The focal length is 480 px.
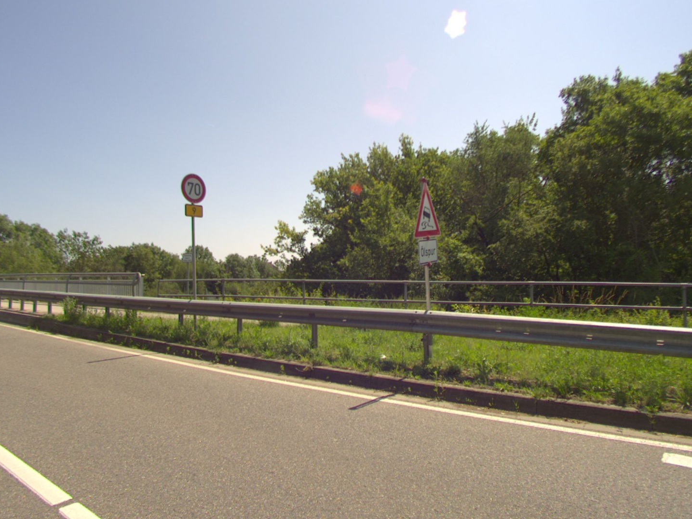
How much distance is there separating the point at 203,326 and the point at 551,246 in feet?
44.8

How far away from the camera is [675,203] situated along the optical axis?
57.6 ft

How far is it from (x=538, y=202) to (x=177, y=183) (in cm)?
1504

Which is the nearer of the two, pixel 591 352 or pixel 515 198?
pixel 591 352

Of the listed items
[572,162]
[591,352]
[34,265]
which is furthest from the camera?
[34,265]

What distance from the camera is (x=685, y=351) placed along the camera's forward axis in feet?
16.9

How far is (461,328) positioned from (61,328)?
34.8 ft

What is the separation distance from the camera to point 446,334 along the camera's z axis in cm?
641

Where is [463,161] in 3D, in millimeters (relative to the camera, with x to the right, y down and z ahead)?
(6485, -5275, 27133)

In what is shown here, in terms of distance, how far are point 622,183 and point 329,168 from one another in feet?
53.1

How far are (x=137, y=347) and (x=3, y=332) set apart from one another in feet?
18.8

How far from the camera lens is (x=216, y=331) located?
357 inches

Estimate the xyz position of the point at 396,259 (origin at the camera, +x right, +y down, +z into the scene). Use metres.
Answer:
(2.09, 0.01, 20.36)

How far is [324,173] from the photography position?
105 feet

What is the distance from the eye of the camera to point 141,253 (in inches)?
2816

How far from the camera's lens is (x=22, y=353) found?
8995 millimetres

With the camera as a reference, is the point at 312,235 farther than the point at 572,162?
Yes

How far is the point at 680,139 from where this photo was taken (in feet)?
59.7

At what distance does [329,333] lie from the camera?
30.4 ft

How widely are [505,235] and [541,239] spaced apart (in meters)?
2.42

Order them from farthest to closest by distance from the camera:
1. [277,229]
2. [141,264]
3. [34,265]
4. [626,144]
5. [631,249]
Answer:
1. [141,264]
2. [34,265]
3. [277,229]
4. [626,144]
5. [631,249]

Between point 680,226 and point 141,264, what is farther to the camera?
point 141,264

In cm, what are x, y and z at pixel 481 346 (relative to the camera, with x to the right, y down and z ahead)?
(204, 128, 743)
